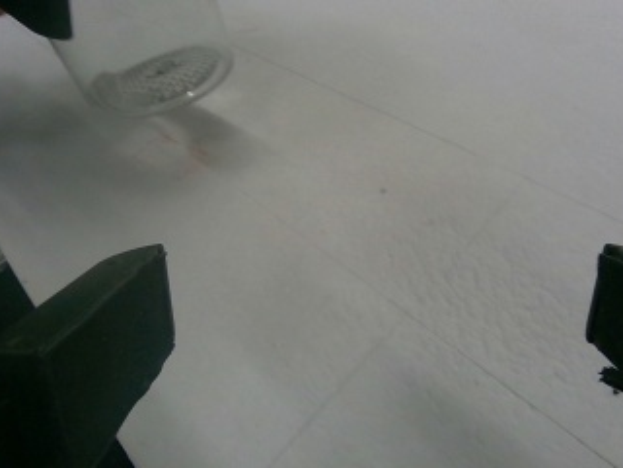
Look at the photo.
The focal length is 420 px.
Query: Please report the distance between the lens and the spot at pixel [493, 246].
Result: About 18.4 cm from the camera.
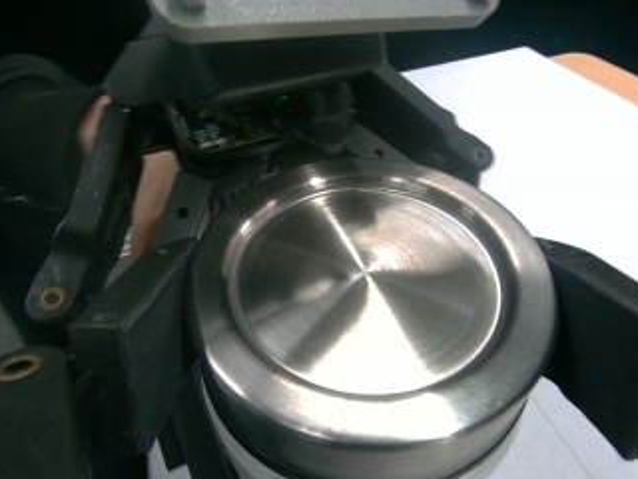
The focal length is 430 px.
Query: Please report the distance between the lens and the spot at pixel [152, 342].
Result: About 6.9 cm from the camera.
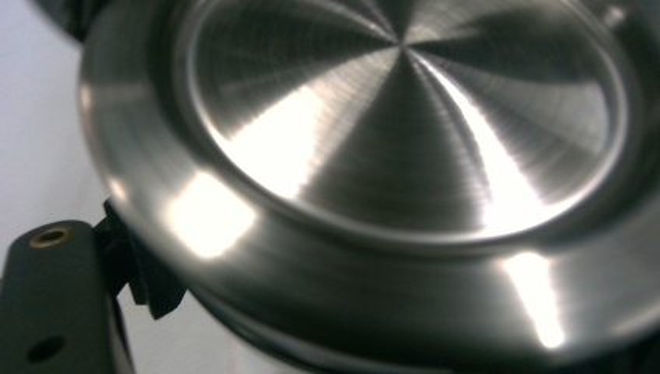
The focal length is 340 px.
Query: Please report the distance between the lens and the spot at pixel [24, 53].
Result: About 24.1 cm from the camera.
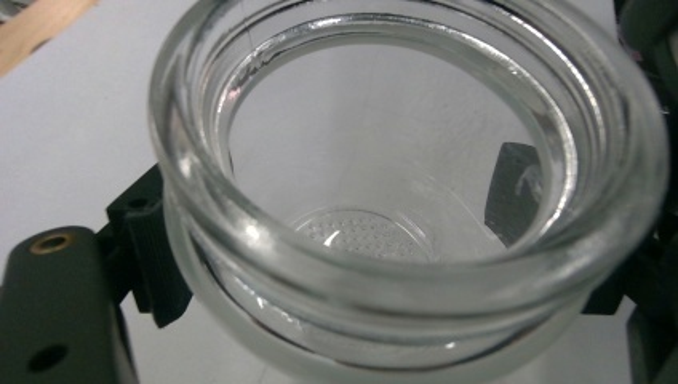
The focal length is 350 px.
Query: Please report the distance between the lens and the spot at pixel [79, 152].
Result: About 24.9 cm from the camera.
